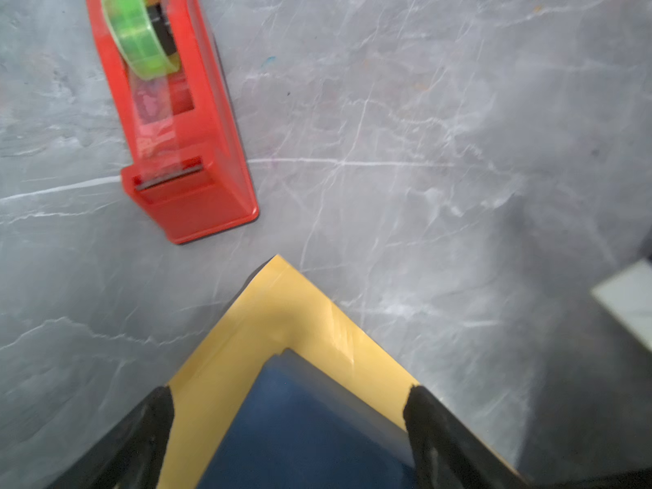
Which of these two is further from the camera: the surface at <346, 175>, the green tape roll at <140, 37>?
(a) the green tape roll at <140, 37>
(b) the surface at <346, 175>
(b) the surface at <346, 175>
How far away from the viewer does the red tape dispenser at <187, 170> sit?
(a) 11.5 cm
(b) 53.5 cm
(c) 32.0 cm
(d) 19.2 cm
(a) 11.5 cm
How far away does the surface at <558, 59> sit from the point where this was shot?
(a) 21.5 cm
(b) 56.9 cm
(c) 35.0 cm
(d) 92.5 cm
(a) 21.5 cm
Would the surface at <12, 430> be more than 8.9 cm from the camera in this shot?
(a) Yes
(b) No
(a) Yes
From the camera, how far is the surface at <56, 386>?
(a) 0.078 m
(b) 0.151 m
(b) 0.151 m
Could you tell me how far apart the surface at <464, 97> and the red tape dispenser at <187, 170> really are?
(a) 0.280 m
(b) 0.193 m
(b) 0.193 m
